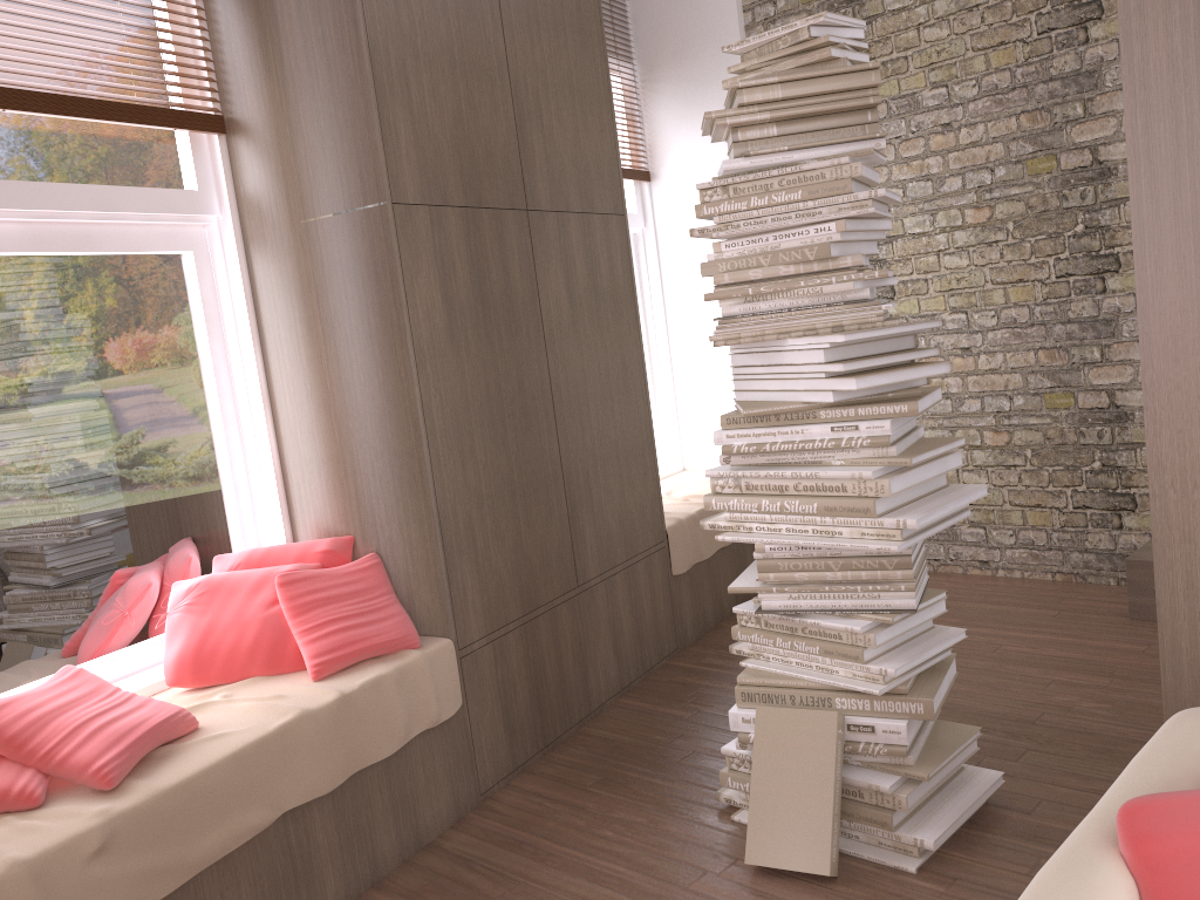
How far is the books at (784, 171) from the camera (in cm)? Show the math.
Endpoints: (696, 186), (851, 158)
Real size ≈ 41.6 cm
Size in pixels = √((851 − 696)² + (186 − 158)²) = 158 px
Focal length ≈ 1040 px
Distance from the camera = focal length × real size ÷ size in pixels = 1040 × 41.6 ÷ 158 = 273.8 cm
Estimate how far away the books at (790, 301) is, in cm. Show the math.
Endpoints: (721, 312), (875, 293)
Real size ≈ 41.9 cm
Size in pixels = √((875 − 721)² + (312 − 293)²) = 155 px
Distance from the camera = focal length × real size ÷ size in pixels = 1040 × 41.9 ÷ 155 = 281.1 cm
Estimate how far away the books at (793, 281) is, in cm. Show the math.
Endpoints: (704, 294), (874, 272)
Real size ≈ 45.8 cm
Size in pixels = √((874 − 704)² + (294 − 272)²) = 171 px
Distance from the camera = focal length × real size ÷ size in pixels = 1040 × 45.8 ÷ 171 = 278.5 cm
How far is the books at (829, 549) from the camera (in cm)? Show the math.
Endpoints: (755, 547), (919, 547)
Real size ≈ 44.1 cm
Size in pixels = 919 − 755 = 164 px
Distance from the camera = focal length × real size ÷ size in pixels = 1040 × 44.1 ÷ 164 = 279.7 cm
